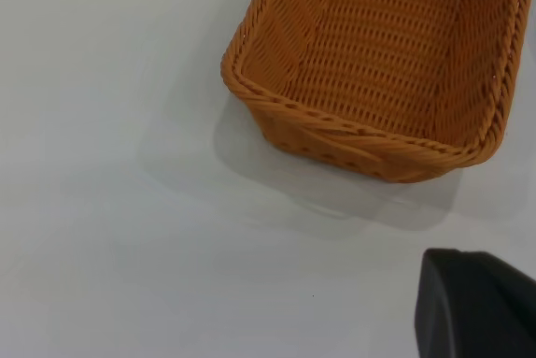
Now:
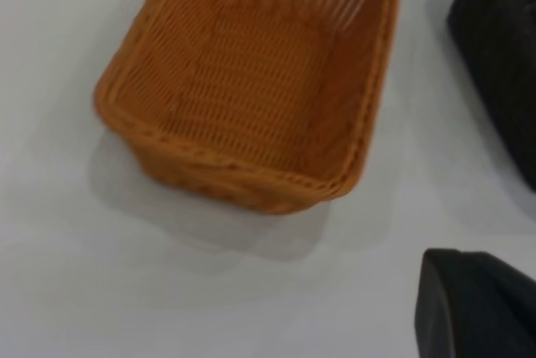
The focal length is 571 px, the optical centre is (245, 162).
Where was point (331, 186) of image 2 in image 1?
[469, 152]
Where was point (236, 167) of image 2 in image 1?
[365, 133]
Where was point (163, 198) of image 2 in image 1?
[286, 166]
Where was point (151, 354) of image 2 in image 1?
[280, 316]
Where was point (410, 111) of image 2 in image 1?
out of view
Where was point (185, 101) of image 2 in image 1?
[305, 70]
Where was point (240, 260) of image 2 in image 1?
[365, 228]
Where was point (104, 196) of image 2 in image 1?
[229, 164]
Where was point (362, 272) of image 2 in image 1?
[496, 244]
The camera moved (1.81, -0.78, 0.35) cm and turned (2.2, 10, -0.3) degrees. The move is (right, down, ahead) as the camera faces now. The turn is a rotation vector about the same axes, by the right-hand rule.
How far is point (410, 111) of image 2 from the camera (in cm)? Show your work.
Same point in image 1: out of view, so can't triangulate
Depth ≈ 56.9 cm
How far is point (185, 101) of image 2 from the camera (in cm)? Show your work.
Same point in image 1: (305, 70)
Lens distortion: small
Without the rotation = (305, 70) rotated by (-2.2, -10, 0.3) degrees = (205, 93)
Shift in x = 205 - 185 = 20 px
Pixels from centre = 205 - 245 = -40 px
Depth = (focal length × move right - pixels from centre × move ahead) / shift = (571 × 1.81 - (-40) × 0.35) / 20 = (1033.51 - (-14)) / 20 = 1047.51 / 20 = 52.4 cm
